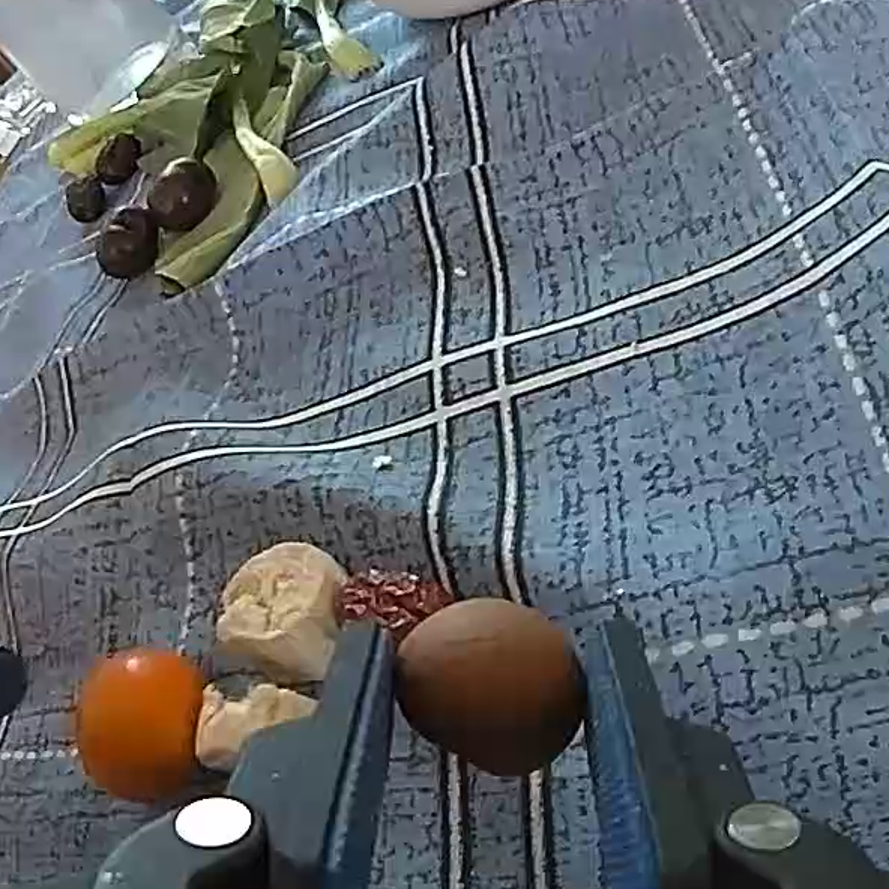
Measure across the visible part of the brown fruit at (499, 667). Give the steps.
Physical size: about 2.1 cm
Edge pixels: (450, 751), (533, 611)
Apparent size = sqrt((533 - 450)^2 + (751 - 611)^2) = 163 px
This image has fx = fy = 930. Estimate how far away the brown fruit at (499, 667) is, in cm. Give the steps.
Distance from the camera = focal length * physical size / apparent size = 930 * 2.1 / 163 = 12.0 cm
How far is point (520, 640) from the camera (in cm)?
11.5
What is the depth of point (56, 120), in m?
0.501
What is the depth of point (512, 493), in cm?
18.4
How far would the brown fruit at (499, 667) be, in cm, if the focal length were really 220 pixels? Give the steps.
Distance from the camera = focal length * physical size / apparent size = 220 * 2.1 / 163 = 2.8 cm
